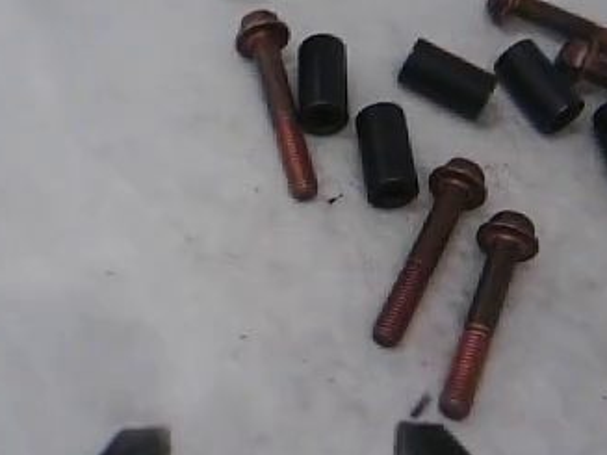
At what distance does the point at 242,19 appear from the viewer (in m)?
0.353

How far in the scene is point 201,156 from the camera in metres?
0.309

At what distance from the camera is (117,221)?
0.934ft

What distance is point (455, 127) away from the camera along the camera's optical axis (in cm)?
34.9

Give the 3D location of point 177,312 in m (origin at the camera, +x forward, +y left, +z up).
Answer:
(0.272, 0.038, -0.026)

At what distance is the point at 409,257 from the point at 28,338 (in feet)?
0.397

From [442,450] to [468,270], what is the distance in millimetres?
207

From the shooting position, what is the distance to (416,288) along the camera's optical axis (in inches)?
11.30

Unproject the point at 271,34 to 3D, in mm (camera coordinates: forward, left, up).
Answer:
(330, 11, 69)

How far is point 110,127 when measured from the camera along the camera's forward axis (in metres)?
0.306

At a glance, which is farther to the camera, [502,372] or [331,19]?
[331,19]

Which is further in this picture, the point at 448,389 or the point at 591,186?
the point at 591,186

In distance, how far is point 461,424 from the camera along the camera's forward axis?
0.905 feet

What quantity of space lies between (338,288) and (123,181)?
3.06 inches

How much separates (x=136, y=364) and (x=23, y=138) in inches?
3.45

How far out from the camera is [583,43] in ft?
1.206

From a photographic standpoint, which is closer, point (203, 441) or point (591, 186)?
point (203, 441)

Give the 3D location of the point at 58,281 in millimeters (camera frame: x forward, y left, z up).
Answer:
(268, 72, -16)

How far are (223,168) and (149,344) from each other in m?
0.072

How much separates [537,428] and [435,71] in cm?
13.2

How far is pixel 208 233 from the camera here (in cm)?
29.1
